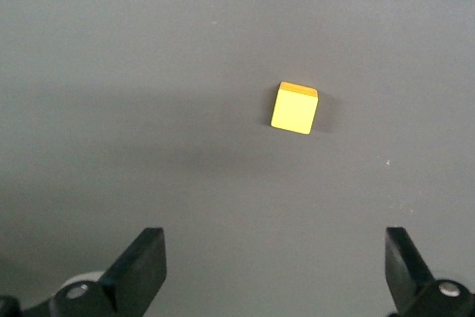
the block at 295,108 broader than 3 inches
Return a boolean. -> False
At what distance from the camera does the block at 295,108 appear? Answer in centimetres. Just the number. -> 47.0
